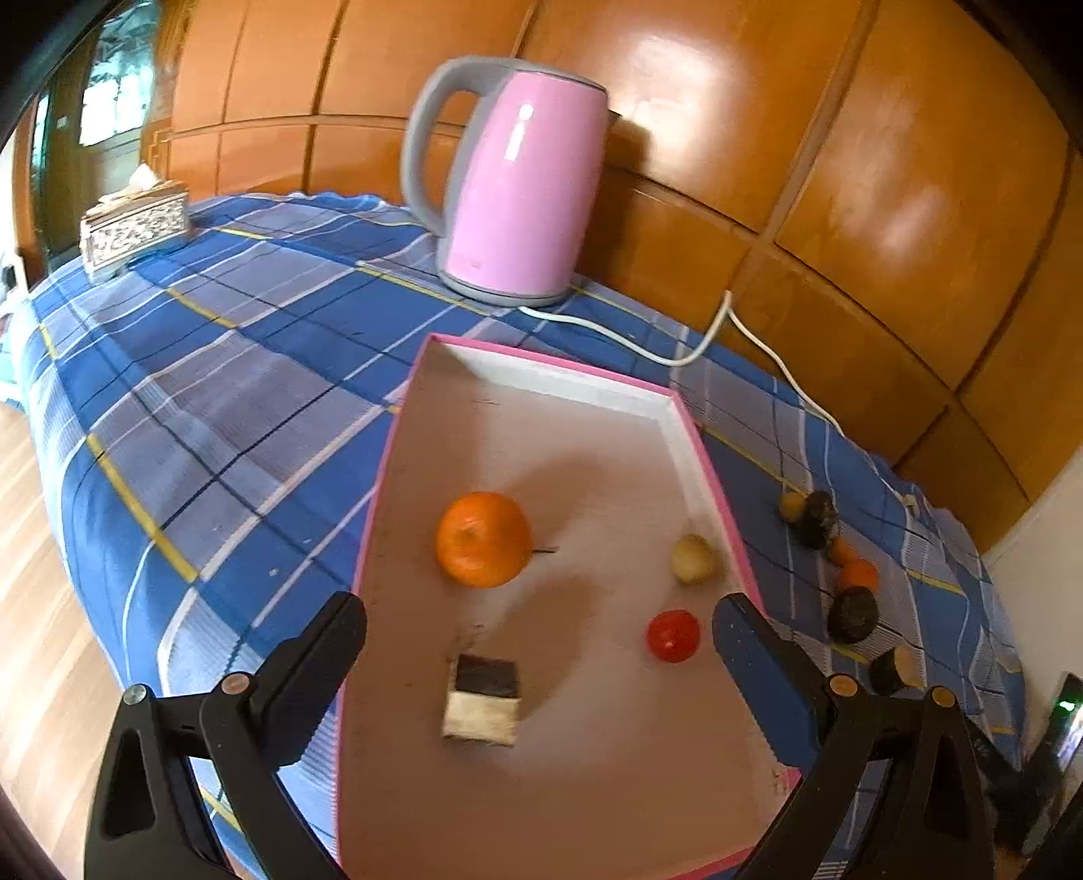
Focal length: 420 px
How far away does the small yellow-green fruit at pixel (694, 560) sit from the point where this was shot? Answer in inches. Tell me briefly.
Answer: About 8.2 in.
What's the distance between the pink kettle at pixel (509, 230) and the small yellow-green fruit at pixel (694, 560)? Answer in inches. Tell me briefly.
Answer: About 12.3 in.
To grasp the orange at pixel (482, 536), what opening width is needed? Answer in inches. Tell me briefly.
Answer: Looks like 1.6 in.
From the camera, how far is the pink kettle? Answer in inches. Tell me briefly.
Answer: It's 13.0 in away.
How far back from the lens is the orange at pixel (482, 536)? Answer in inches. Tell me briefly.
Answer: Roughly 6.5 in.
